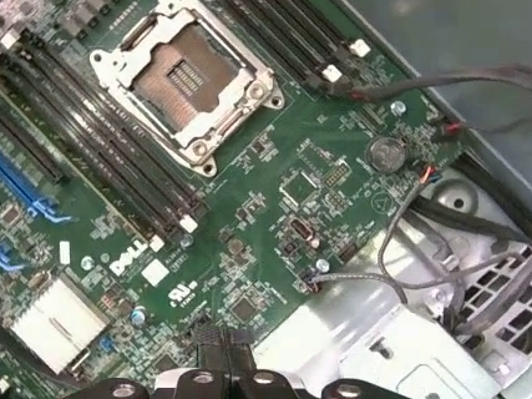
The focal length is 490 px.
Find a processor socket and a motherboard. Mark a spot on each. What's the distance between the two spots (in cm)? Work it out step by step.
Processor socket: pixel (181, 72), depth ≈ 29.1 cm
Motherboard: pixel (109, 157), depth ≈ 29.3 cm
Gap across the image ≈ 6.6 cm
Depth gap = 29.3 - 29.1 = 0.2 cm
Straight-line distance = √(gap across the image² + depth gap²) = √(6.6² + 0.2²) = 6.6 cm
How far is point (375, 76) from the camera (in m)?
0.286
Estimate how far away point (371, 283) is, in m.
0.299
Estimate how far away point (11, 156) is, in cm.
30.3
